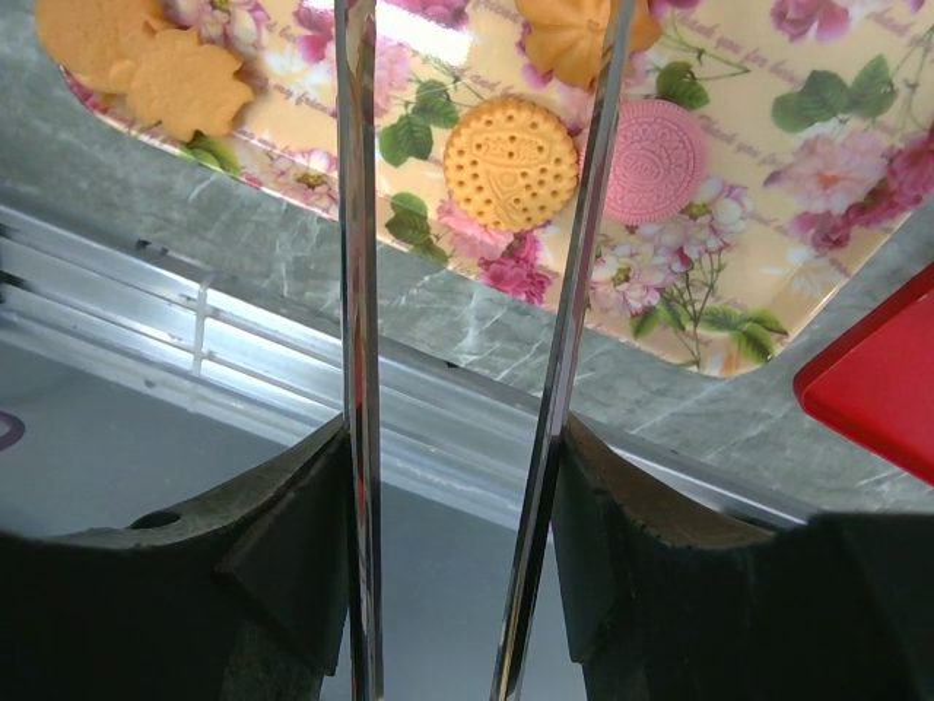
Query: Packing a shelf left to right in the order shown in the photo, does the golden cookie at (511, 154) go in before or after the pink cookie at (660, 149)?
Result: before
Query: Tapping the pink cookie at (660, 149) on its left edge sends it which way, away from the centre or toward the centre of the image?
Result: away from the centre
